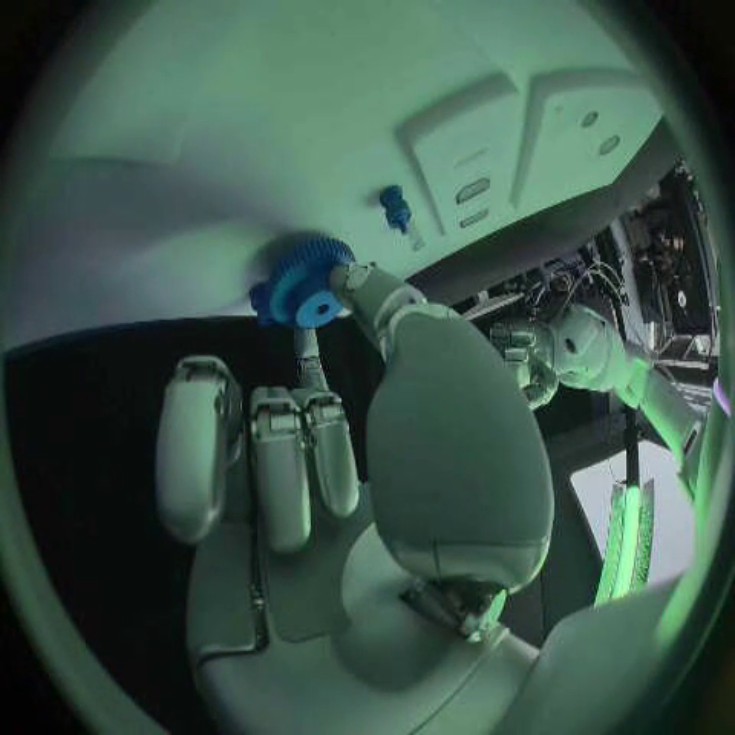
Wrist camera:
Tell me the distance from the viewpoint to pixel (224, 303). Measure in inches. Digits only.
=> 5
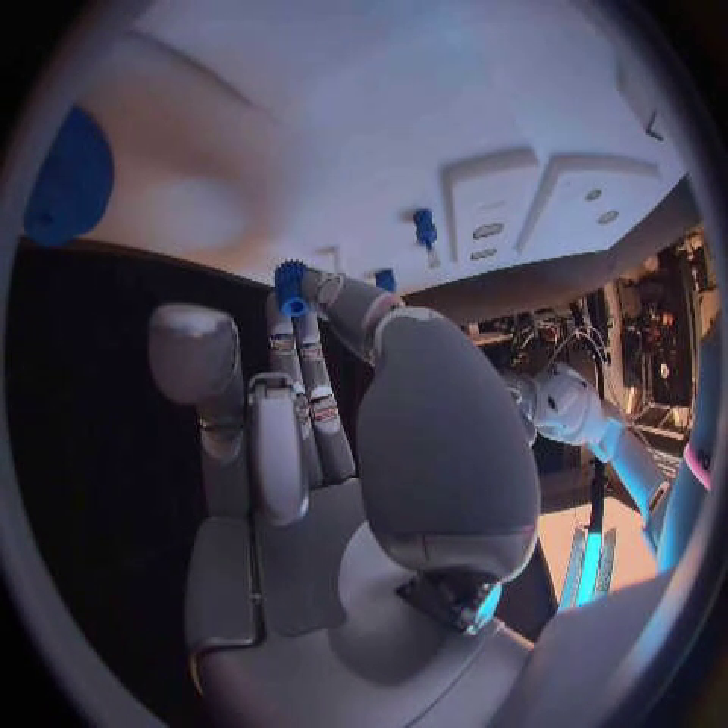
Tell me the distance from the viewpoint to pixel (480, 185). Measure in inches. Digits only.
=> 3
